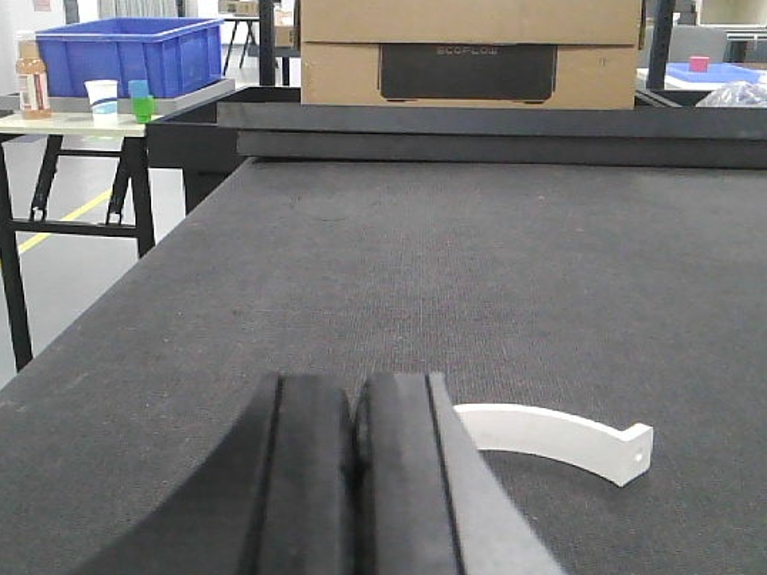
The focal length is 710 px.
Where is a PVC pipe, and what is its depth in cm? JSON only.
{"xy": [556, 434], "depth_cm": 36.3}
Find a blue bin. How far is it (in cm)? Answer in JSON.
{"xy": [129, 56], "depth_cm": 158.9}
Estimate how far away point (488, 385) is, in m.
0.43
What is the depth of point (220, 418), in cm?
40.5
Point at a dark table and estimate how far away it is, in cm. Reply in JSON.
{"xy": [471, 267], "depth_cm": 62.1}
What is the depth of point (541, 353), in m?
0.47
